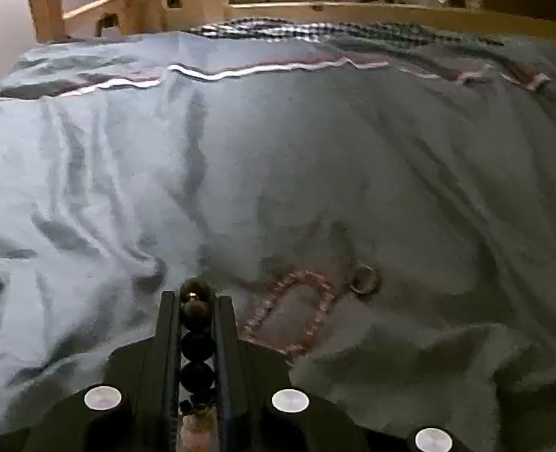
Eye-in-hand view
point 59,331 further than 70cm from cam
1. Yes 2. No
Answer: 2
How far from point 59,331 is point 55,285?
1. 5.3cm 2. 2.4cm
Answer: 1
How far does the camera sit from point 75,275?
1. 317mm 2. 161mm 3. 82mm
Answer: 1
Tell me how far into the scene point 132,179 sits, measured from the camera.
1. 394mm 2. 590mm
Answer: 1
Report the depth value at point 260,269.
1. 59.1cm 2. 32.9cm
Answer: 2
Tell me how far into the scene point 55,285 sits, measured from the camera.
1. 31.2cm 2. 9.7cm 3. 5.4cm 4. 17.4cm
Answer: 1
